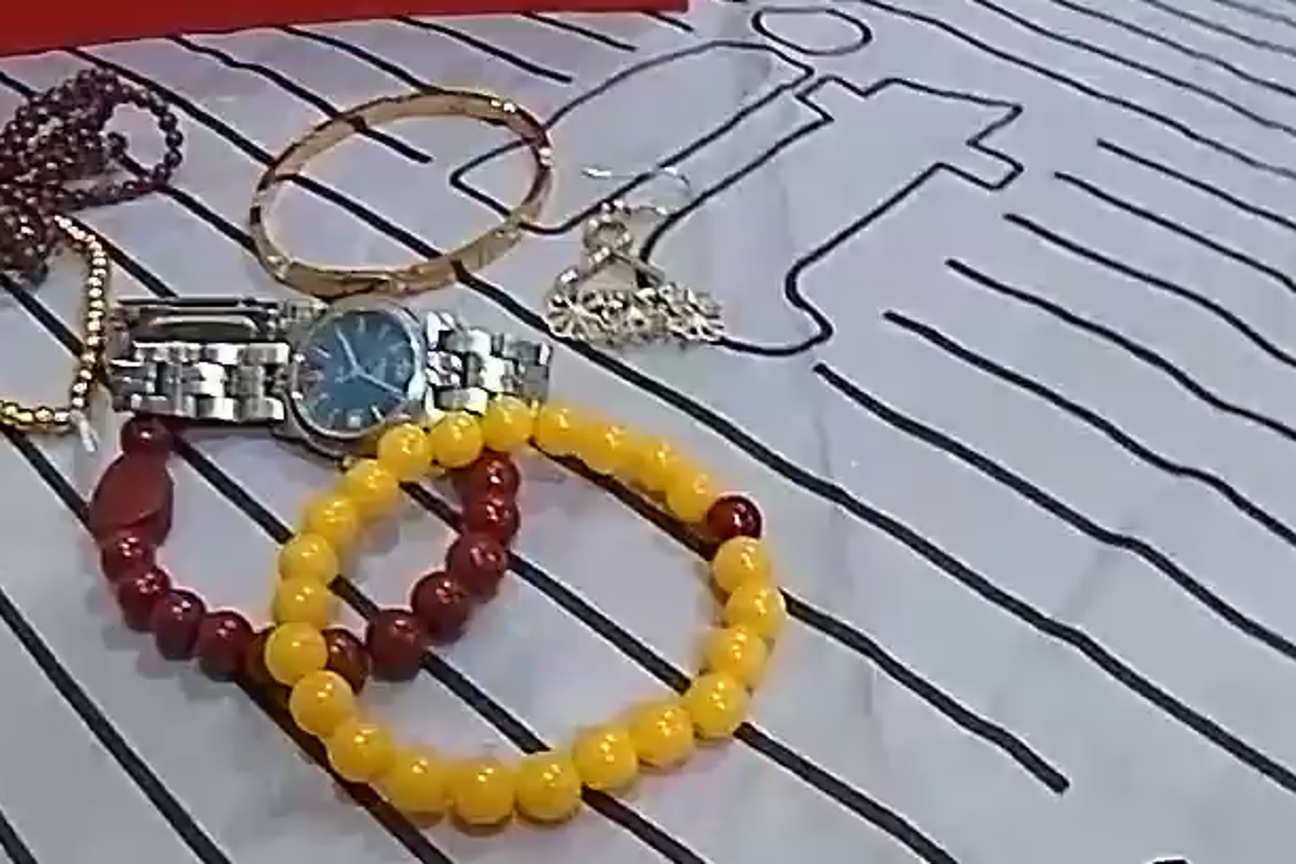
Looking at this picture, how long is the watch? 6.7 centimeters.
